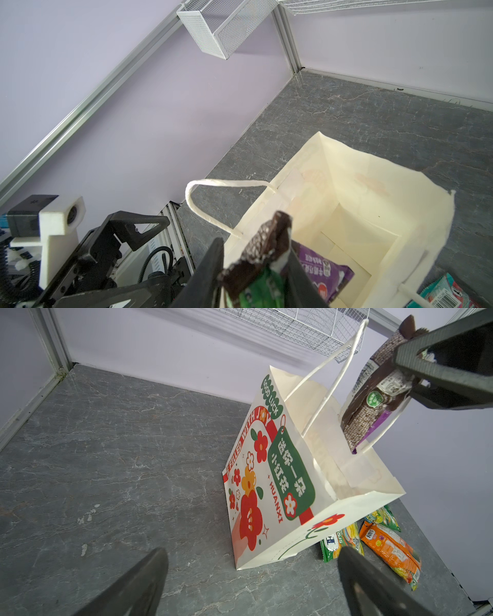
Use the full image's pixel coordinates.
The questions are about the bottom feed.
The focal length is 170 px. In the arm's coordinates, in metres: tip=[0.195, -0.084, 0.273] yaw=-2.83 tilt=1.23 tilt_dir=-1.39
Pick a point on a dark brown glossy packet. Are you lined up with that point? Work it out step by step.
Dark brown glossy packet: pixel (373, 414)
Where the gripper would land if lowered straight down: (188, 606)
Offset right in the picture: about 0.133 m
Offset up in the picture: about 0.138 m
Picture right, in the arm's axes = (cos(yaw), sin(yaw)) = (cos(-2.83), sin(-2.83)) = (-0.952, -0.307)
Picture up, in the arm's axes = (-sin(yaw), cos(yaw)) = (0.307, -0.952)
Move = offset right * picture right + offset up * picture up = 0.133 * (-0.952, -0.307) + 0.138 * (0.307, -0.952) = (-0.084, -0.172) m
Target = tip + move = (0.195, -0.084) + (-0.084, -0.172) = (0.111, -0.256) m
Length of the move = sqrt((-0.084)^2 + (-0.172)^2) = 0.191 m
Lined up (within 0.02 m)? 0.191 >= 0.02, so no
